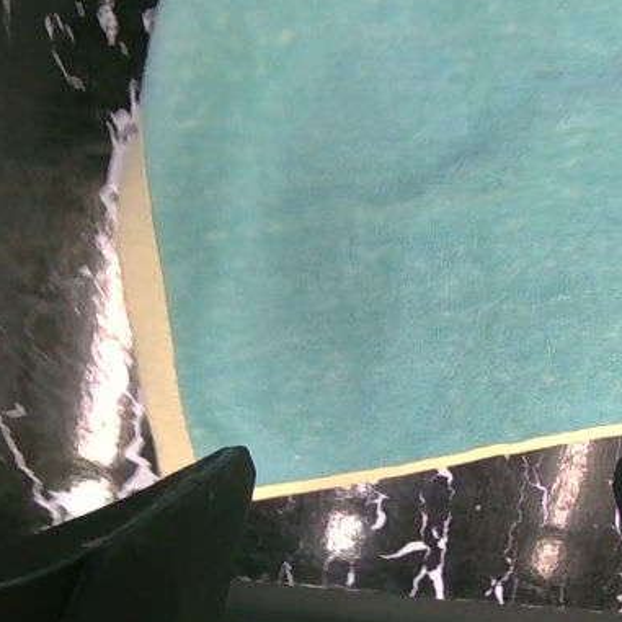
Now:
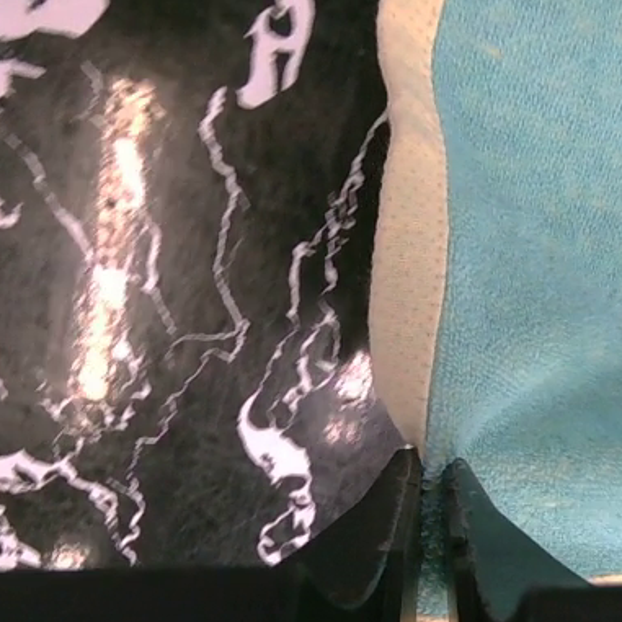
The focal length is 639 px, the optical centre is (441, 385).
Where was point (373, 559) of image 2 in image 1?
on the gripper
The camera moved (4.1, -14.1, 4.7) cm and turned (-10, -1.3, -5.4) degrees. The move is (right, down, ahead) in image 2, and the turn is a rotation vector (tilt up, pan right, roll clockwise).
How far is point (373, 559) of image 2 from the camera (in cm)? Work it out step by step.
Match in image 1: it moves with the camera, so can't triangulate
Depth: about 8.3 cm
